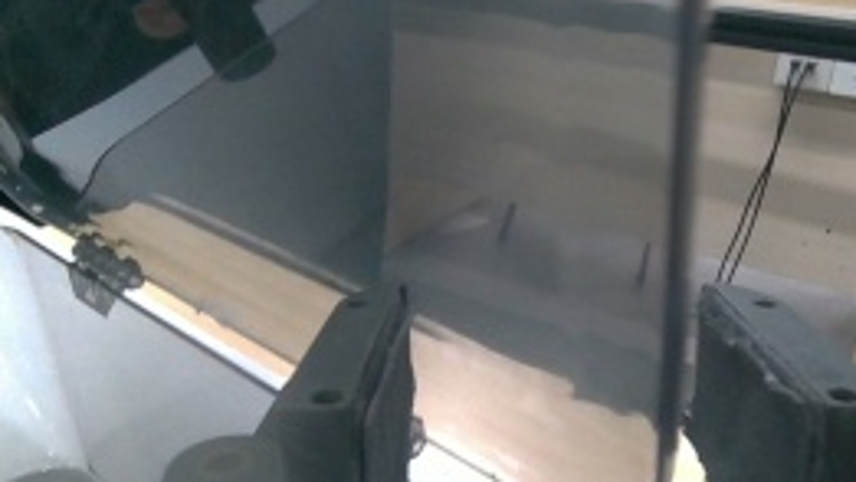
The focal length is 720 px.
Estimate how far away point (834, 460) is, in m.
0.071
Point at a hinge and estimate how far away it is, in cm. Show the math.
Position in the image: (106, 273)
Edges: (82, 301), (116, 253)
Span in pixels = √((116 - 82)² + (301 - 253)²) = 59 px
Actual span ≈ 1.7 cm
Depth = focal length × actual span / span in pixels = 720 × 1.7 / 59 = 20.7 cm
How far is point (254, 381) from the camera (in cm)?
15.3
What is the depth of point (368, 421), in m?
0.073
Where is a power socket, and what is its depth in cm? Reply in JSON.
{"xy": [815, 83], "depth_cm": 112.0}
